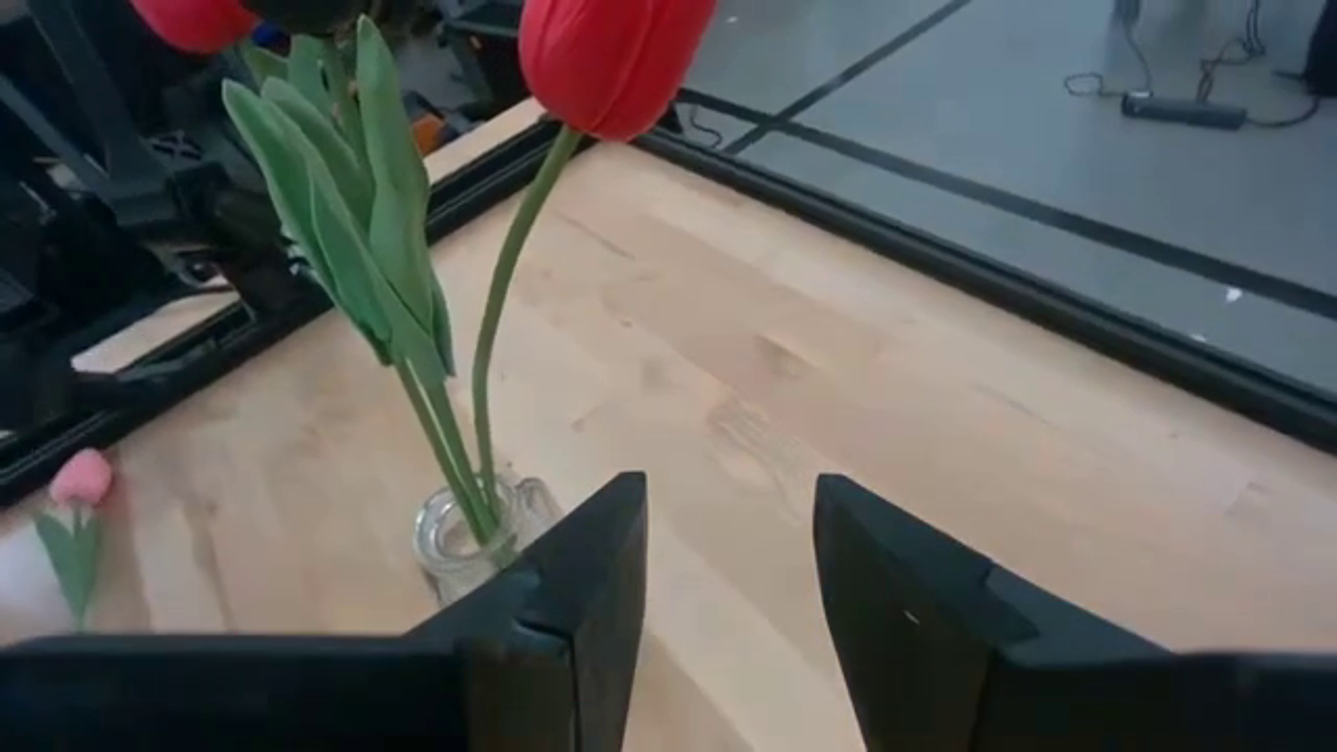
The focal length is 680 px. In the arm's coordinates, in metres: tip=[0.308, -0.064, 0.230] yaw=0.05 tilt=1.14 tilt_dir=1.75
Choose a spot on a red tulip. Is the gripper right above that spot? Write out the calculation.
Red tulip: pixel (606, 49)
Where the gripper would land: below the picture
Error right in the picture ≈ -0.011 m
Error up in the picture ≈ 0.070 m
Picture right, in the arm's axes = (cos(yaw), sin(yaw)) = (cos(0.05), sin(0.05)) = (0.999, 0.050)
Picture up, in the arm's axes = (-sin(yaw), cos(yaw)) = (-0.050, 0.999)
Move = error right × picture right + error up × picture up = -0.011 × (0.999, 0.050) + 0.070 × (-0.050, 0.999) = (-0.014, 0.069) m
New position = tip + move = (0.308, -0.064) + (-0.014, 0.069) = (0.294, 0.005) m
Distance to move = √((-0.014)² + 0.069²) = 0.070 m
Lined up (within 0.02 m)? 0.070 ≥ 0.02, so no
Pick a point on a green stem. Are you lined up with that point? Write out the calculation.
Green stem: pixel (485, 354)
Where the gripper would land: below the picture
Error right in the picture ≈ -0.083 m
Error up in the picture ≈ 0.093 m
Picture right, in the arm's axes = (cos(yaw), sin(yaw)) = (cos(0.05), sin(0.05)) = (0.999, 0.050)
Picture up, in the arm's axes = (-sin(yaw), cos(yaw)) = (-0.050, 0.999)
Move = error right × picture right + error up × picture up = -0.083 × (0.999, 0.050) + 0.093 × (-0.050, 0.999) = (-0.088, 0.089) m
New position = tip + move = (0.308, -0.064) + (-0.088, 0.089) = (0.220, 0.025) m
Distance to move = √((-0.088)² + 0.089²) = 0.125 m
Lined up (within 0.02 m)? 0.125 ≥ 0.02, so no
